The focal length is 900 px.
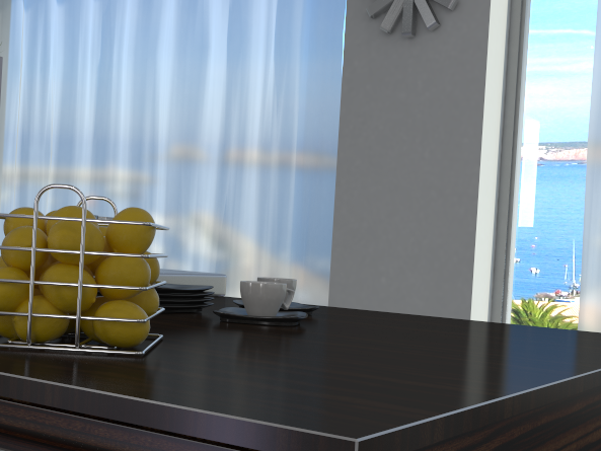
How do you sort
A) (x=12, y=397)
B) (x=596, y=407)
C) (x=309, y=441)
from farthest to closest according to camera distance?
(x=596, y=407), (x=12, y=397), (x=309, y=441)

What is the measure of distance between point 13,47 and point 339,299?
304cm

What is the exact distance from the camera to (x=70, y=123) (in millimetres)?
5642

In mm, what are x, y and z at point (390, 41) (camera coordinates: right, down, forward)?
(432, -883, 4368)

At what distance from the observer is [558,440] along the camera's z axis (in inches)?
38.2

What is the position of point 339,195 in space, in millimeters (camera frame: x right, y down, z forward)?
(190, -149, 4470)

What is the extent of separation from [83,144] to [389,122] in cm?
217

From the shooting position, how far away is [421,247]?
13.8 feet

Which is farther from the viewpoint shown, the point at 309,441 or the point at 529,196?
the point at 529,196

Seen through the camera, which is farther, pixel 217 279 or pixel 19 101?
pixel 19 101

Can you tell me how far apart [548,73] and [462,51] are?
1.39ft

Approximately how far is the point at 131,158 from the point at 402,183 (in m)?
1.81

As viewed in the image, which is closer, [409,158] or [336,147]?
[409,158]

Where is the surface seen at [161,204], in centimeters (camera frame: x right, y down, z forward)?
(-80, -12, 515)

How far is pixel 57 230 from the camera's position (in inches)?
37.3

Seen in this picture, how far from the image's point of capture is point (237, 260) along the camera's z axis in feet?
16.1

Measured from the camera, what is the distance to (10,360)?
0.84 metres

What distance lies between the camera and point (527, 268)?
166 inches

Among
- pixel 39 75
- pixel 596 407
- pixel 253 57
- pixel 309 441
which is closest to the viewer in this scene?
pixel 309 441

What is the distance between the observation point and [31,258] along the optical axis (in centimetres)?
93

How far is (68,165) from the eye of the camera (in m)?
5.63

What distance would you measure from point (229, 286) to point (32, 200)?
1668 mm

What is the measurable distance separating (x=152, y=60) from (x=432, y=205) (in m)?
2.06
